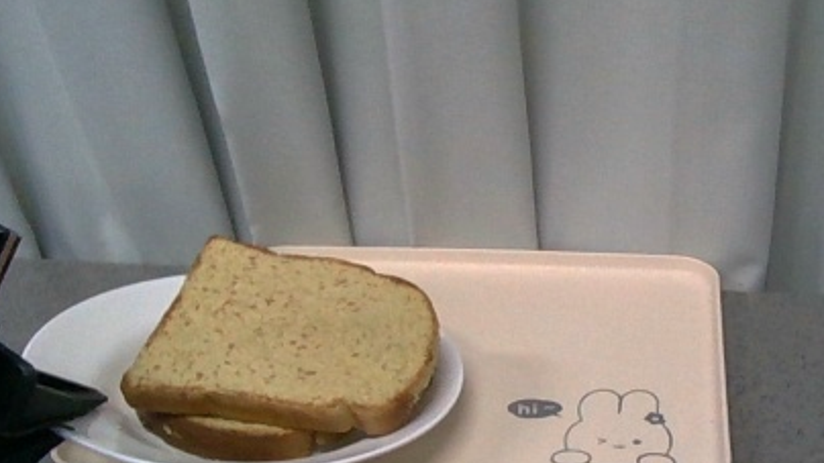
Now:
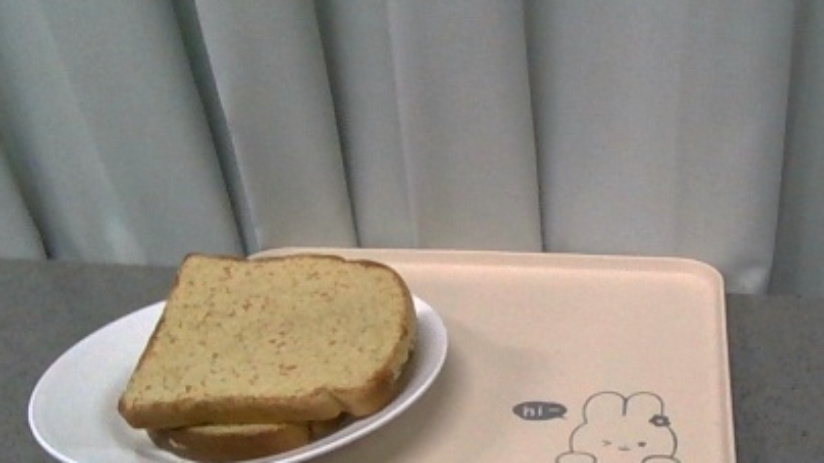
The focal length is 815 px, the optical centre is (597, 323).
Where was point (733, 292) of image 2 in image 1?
[728, 290]
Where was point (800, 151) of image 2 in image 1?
[796, 149]
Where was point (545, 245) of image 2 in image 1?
[541, 243]
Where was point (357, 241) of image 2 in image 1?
[353, 239]
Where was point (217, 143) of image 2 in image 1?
[211, 142]
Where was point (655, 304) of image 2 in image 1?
[651, 302]
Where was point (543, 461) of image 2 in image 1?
[538, 459]
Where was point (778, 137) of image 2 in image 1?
[773, 134]
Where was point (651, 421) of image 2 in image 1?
[646, 418]
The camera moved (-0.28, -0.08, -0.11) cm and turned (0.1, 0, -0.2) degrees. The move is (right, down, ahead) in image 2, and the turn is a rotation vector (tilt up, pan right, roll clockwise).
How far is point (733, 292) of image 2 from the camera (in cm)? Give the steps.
Same point in image 1: (728, 290)
Lens distortion: small
With the camera's turn undone = (728, 290) rotated by (-0.1, 0, 0.2) degrees = (728, 292)
Disparity in x = 728 − 733 = -5 px, too small to triangulate
Depth by eye ≈ 62.9 cm
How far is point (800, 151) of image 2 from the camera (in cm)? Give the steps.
Same point in image 1: (796, 149)
Lens distortion: small
With the camera's turn undone = (796, 149) rotated by (-0.1, 0, 0.2) degrees = (797, 151)
Disparity in x = 797 − 800 = -3 px, too small to triangulate
Depth by eye ≈ 59.2 cm
